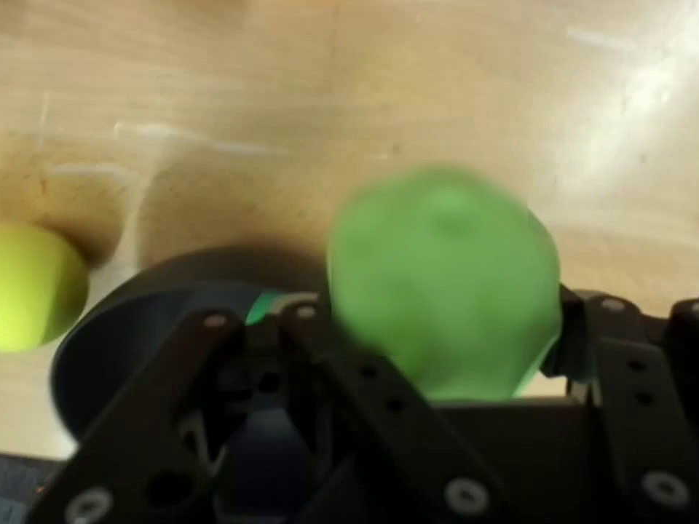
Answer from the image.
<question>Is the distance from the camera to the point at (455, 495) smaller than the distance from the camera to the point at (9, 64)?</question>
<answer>yes</answer>
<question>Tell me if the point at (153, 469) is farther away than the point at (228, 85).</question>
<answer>no</answer>
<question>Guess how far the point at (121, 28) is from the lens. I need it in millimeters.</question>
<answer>221</answer>
